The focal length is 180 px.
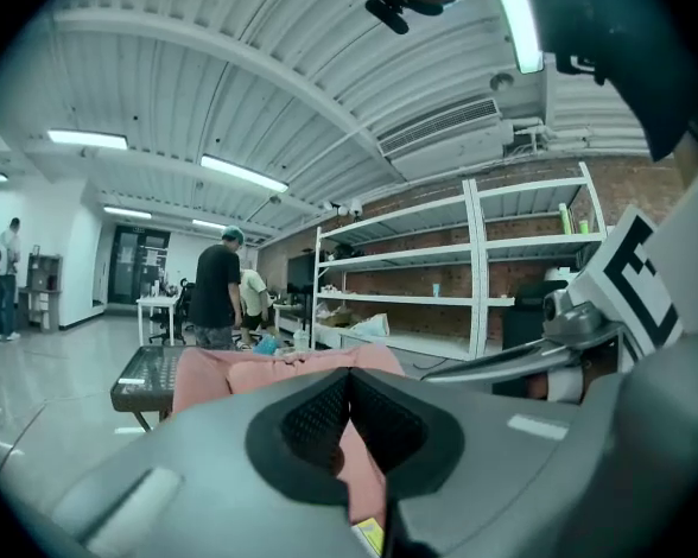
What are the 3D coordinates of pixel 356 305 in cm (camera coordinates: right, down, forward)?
(12.0, 41.7, 278.2)

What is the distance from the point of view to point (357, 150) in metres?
2.06

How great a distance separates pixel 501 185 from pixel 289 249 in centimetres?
435.8

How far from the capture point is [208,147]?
5.716 feet

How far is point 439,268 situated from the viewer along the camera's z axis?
78.78 inches

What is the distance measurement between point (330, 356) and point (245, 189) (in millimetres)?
3220

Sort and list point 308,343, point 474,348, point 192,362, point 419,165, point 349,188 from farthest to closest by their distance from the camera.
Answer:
point 349,188 → point 308,343 → point 419,165 → point 474,348 → point 192,362

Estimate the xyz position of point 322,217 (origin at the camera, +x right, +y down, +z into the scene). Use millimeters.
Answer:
(-539, -1239, 3517)

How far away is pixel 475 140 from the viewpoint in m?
1.31

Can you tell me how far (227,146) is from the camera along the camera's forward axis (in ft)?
5.92

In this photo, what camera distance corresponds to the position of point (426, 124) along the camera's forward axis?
135.2 centimetres

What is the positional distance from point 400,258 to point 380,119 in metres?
1.54

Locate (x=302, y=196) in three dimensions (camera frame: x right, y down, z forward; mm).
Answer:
(-920, -1627, 3306)

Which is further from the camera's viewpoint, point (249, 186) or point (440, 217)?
point (249, 186)

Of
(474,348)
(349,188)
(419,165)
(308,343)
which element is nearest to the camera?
(474,348)

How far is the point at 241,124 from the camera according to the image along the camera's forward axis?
150.5 centimetres

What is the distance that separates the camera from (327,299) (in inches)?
95.79

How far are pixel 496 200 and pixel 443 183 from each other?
99.9 cm

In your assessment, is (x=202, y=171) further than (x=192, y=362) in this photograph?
Yes

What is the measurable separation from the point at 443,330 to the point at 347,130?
7.970 feet

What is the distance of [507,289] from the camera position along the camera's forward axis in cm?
148.7

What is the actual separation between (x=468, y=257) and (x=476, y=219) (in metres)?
0.43
